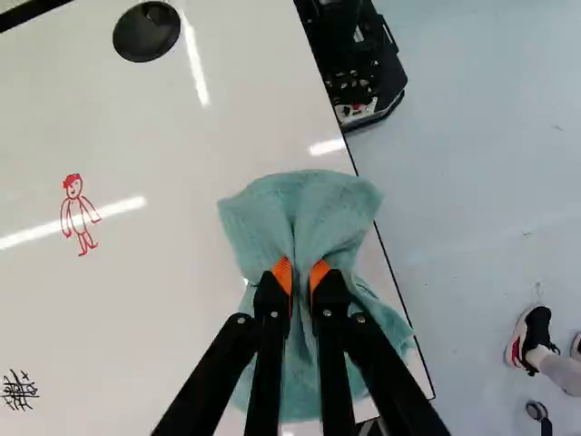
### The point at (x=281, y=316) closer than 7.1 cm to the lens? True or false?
False

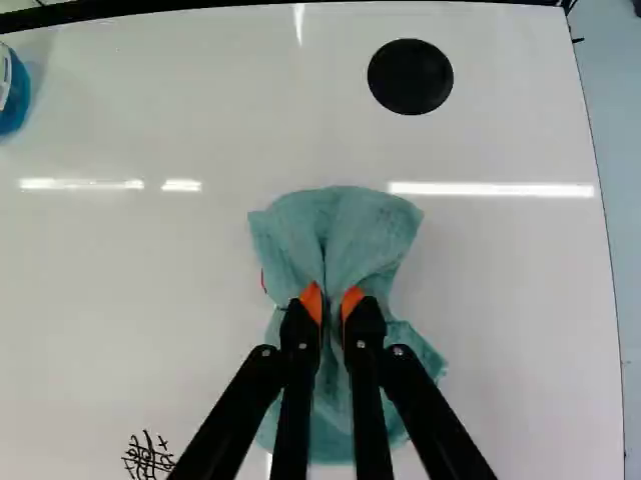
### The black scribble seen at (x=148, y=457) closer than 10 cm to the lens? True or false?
False

